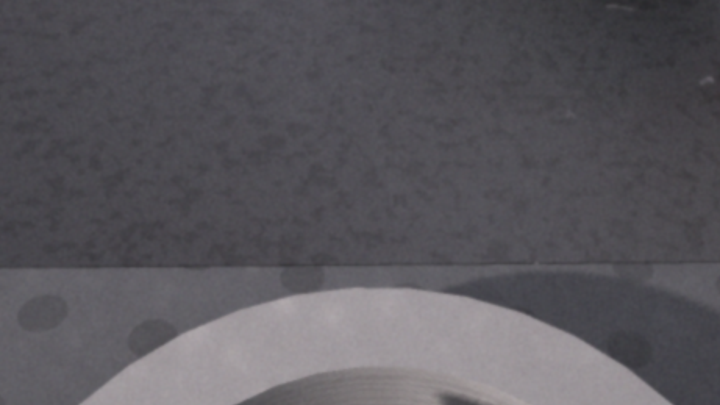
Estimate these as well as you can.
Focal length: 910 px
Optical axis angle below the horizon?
44 deg.

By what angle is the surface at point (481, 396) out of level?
90 deg.

